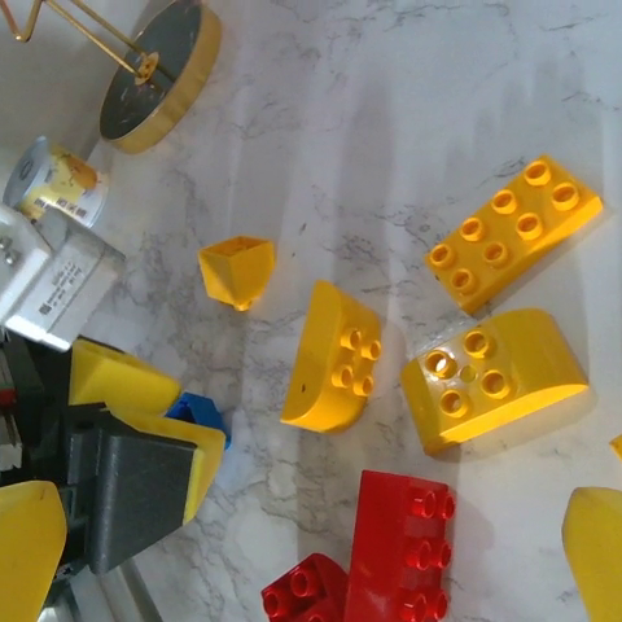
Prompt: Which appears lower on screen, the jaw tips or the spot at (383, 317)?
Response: the jaw tips

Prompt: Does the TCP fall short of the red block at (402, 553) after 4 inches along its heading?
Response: no

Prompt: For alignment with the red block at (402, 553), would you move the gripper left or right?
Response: right

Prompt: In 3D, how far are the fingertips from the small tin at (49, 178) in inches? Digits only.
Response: 17.4

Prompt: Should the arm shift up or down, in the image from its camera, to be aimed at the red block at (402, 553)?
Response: down

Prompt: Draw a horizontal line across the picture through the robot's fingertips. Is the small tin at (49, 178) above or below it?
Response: above

